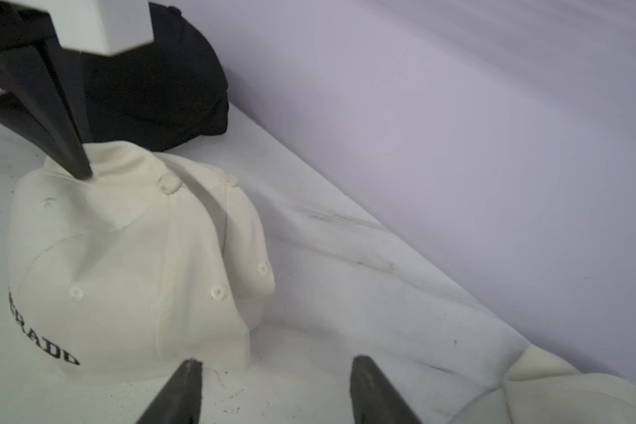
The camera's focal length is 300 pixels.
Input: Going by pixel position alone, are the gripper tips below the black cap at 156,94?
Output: yes
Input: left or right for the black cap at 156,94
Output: left
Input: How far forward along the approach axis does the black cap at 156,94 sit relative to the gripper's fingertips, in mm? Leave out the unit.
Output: 295
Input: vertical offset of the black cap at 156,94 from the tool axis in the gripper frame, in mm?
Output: up 39
